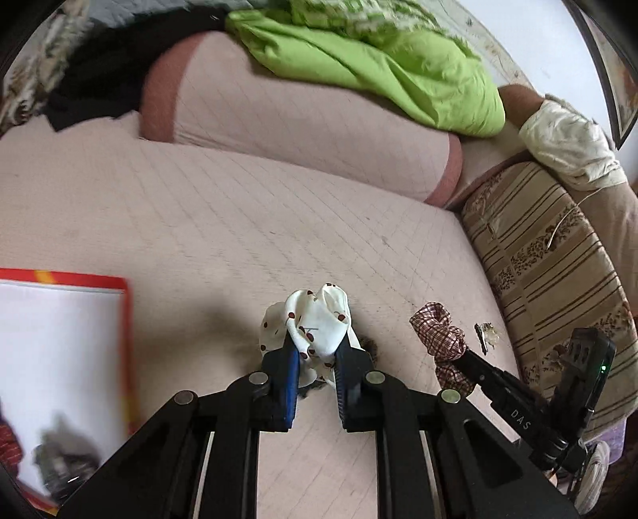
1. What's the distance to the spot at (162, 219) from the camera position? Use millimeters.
271
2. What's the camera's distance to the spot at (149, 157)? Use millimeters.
313
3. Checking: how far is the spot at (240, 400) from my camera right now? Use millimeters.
63
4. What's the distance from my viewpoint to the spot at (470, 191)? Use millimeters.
597
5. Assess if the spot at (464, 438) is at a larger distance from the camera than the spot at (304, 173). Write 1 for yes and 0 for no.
0
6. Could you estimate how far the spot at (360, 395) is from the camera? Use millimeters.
72
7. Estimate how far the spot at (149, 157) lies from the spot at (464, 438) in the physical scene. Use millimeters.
479
